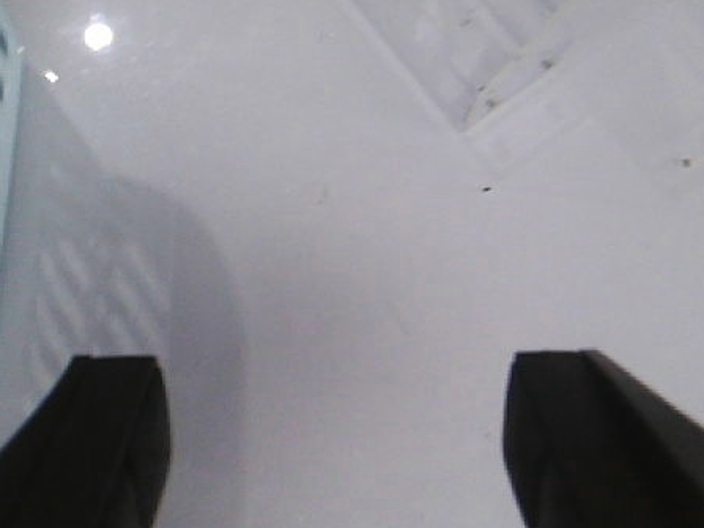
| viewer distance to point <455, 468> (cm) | 31.6 |
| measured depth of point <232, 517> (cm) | 30.8 |
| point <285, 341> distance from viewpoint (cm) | 32.4 |
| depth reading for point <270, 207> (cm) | 33.7 |
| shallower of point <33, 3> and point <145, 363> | point <145, 363> |
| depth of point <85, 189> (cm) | 33.5 |
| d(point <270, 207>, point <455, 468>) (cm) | 13.2 |
